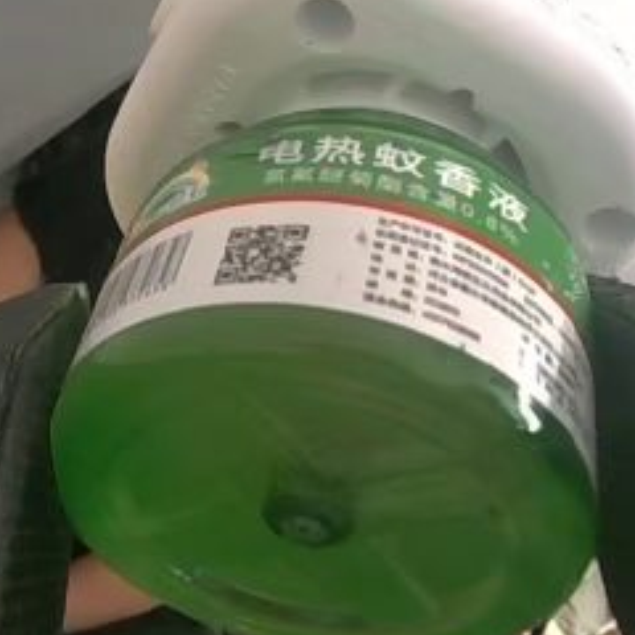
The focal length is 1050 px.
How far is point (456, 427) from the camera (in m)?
0.07
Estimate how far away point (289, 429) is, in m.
0.07
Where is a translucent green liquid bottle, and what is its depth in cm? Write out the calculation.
Pixel: (326, 411)
Opposite edges: (63, 391), (590, 382)
Size in pixels = sqrt((590 - 63)^2 + (391 - 382)^2) = 527 px
Actual size: about 3.9 cm
Distance from the camera = focal length * actual size / size in pixels = 1050 * 3.9 / 527 = 7.8 cm
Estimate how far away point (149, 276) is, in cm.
7.9
